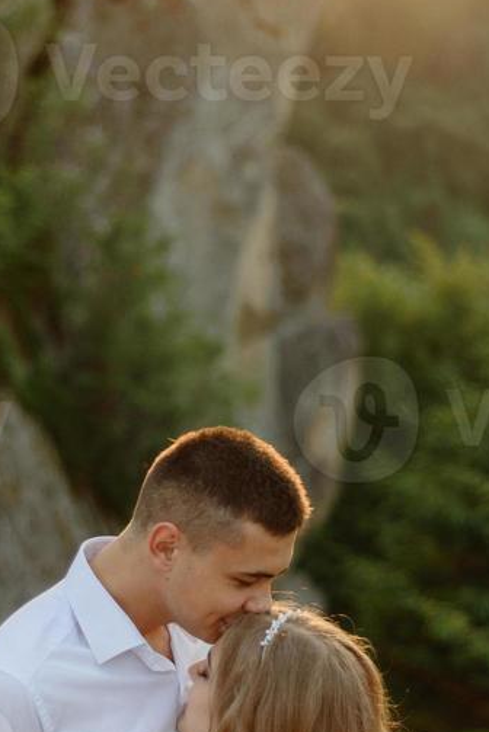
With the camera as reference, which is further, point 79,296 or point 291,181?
point 291,181

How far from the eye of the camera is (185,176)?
1386cm

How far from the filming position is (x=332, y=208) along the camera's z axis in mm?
18463

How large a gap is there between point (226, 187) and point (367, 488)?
198 inches

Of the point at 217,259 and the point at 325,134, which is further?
the point at 325,134

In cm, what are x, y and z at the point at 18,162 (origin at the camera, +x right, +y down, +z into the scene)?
(-179, -160, 1115)

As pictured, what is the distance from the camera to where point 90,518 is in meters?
11.8

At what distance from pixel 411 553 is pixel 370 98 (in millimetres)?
26258

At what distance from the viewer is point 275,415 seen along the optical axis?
16.7 meters

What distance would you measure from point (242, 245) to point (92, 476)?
14.0 ft

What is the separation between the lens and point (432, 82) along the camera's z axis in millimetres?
41630

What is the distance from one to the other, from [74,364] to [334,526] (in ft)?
24.0

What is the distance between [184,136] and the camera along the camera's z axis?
45.2ft

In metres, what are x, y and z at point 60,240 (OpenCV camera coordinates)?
(-1.48, -1.00, 11.30)

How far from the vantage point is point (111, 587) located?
293 cm

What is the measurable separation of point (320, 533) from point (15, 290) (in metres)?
7.93

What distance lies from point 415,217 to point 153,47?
27.8 meters

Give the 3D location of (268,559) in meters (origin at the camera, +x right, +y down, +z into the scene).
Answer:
(0.05, 0.40, 2.89)

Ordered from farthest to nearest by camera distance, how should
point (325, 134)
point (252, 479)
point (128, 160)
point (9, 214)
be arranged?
point (325, 134) > point (128, 160) > point (9, 214) > point (252, 479)

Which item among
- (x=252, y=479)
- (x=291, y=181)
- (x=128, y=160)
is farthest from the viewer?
(x=291, y=181)

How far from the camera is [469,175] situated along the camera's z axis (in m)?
41.8

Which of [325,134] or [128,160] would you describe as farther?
[325,134]

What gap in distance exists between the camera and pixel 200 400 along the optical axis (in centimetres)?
1197
